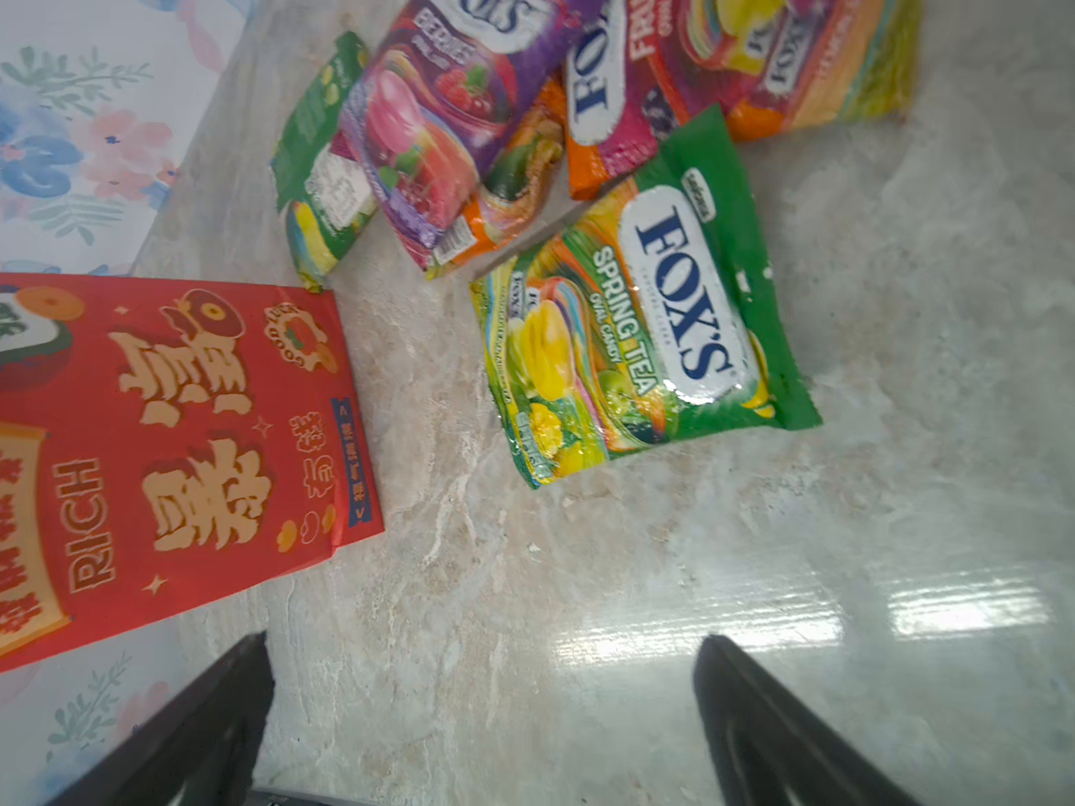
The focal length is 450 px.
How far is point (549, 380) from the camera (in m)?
0.26
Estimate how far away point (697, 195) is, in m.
0.21
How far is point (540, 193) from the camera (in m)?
0.26
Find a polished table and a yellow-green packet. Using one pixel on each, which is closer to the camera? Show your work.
Polished table: pixel (503, 559), depth ≈ 32.5 cm
Yellow-green packet: pixel (635, 314), depth ≈ 22.7 cm
Compare the depths: 22.7 < 32.5
Closer: yellow-green packet
